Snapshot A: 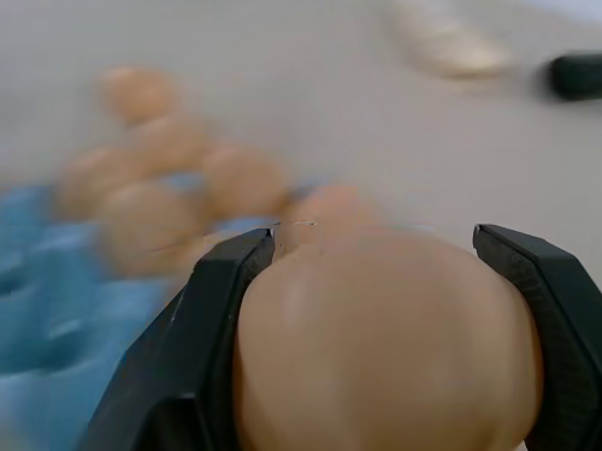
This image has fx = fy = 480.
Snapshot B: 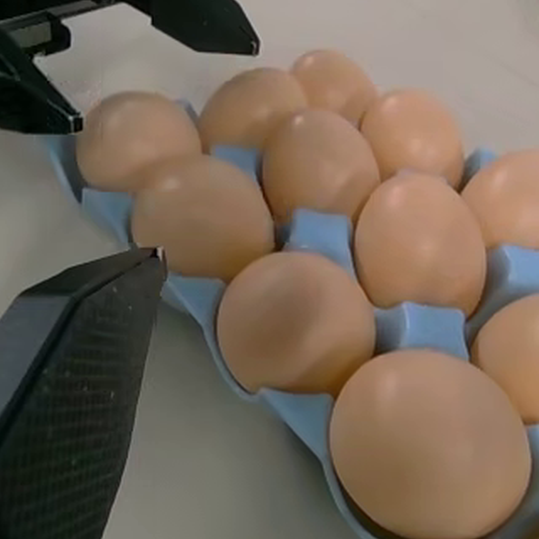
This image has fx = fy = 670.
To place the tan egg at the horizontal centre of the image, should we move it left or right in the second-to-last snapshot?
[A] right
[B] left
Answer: A
